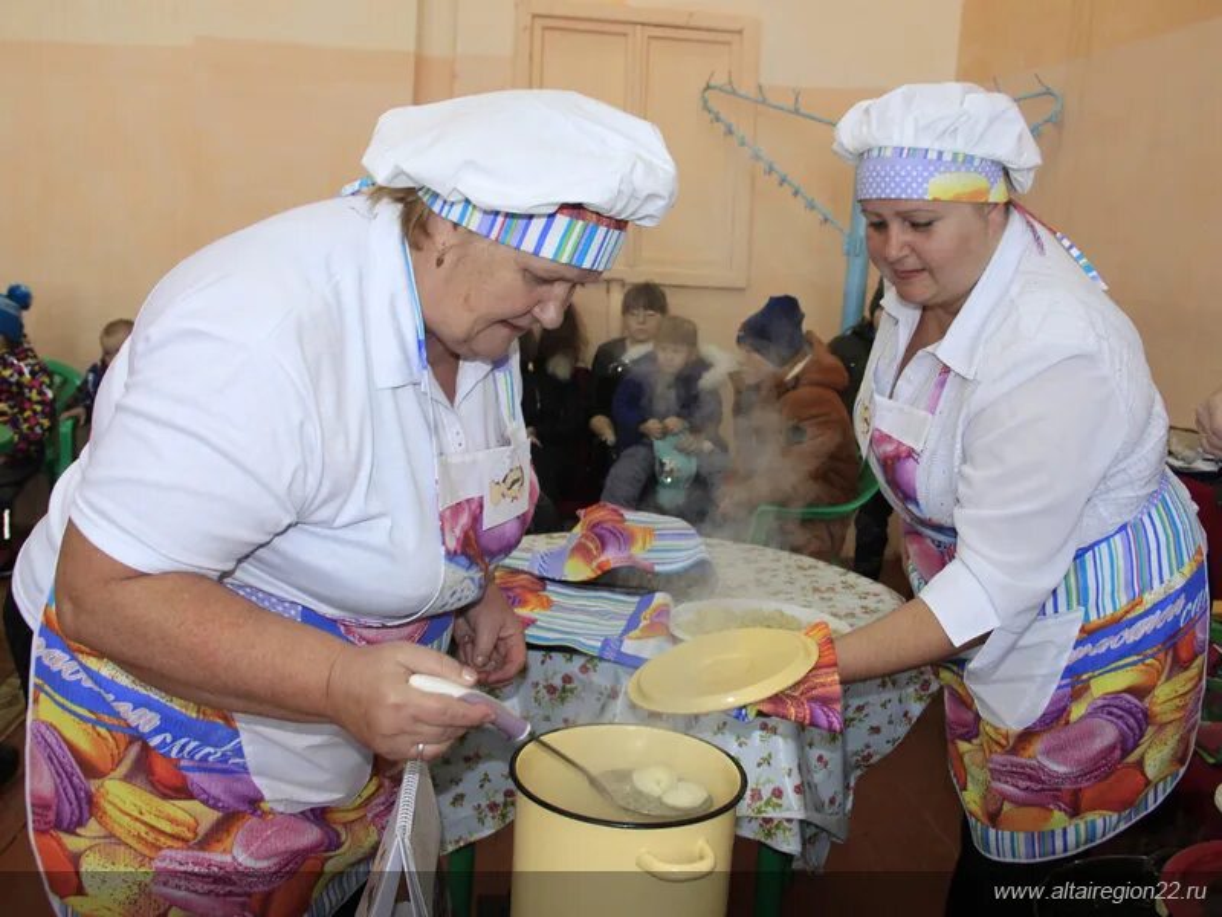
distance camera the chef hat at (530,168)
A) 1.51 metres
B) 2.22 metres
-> A
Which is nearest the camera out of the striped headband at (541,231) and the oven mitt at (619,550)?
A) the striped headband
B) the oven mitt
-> A
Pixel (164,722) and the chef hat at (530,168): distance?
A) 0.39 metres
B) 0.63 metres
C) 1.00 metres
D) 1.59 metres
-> B
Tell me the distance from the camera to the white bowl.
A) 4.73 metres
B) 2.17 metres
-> B
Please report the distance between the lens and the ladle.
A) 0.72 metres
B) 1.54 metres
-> B
